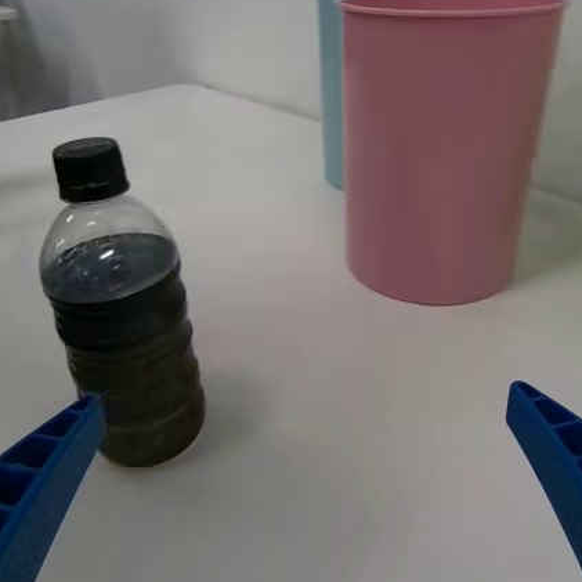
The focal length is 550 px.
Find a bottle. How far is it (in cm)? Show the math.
Position in the image: (123, 329)
Edge pixels: (56, 322), (182, 280)
Apparent size = sqrt((182 - 56)^2 + (322 - 280)^2) = 133 px
Actual size: about 6.4 cm
Distance = focal length * actual size / apparent size = 550 * 6.4 / 133 = 26.5 cm
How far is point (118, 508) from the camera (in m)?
0.288
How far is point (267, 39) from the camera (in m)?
0.914
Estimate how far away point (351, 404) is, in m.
0.347
